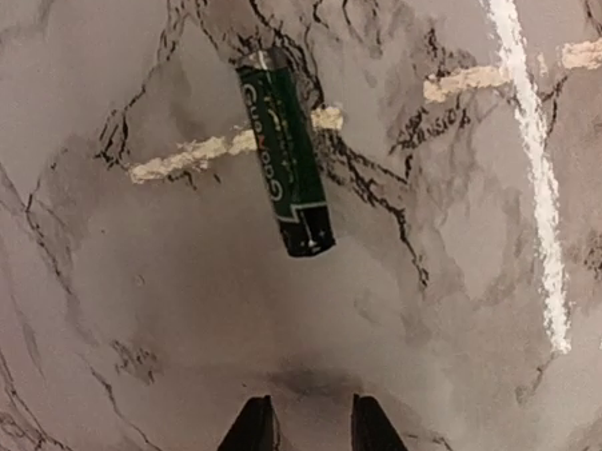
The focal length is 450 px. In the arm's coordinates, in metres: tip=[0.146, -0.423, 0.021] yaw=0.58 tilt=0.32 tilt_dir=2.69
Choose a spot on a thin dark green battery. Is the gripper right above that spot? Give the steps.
Thin dark green battery: at (276, 116)
Where the gripper would land: (320, 388)
Offset right in the image ≈ -0.006 m
Offset up in the image ≈ 0.066 m
Image right, in the arm's axes = (cos(yaw), sin(yaw)) = (cos(0.58), sin(0.58)) = (0.836, 0.548)
Image up, in the arm's axes = (-sin(yaw), cos(yaw)) = (-0.548, 0.836)
Move = offset right · image right + offset up · image up = -0.006 · (0.836, 0.548) + 0.066 · (-0.548, 0.836) = (-0.041, 0.052) m
Goal = tip + move = (0.146, -0.423) + (-0.041, 0.052) = (0.105, -0.371) m
Distance to move = √((-0.041)² + 0.052²) = 0.066 m
Lined up (within 0.02 m)? 0.066 ≥ 0.02, so no
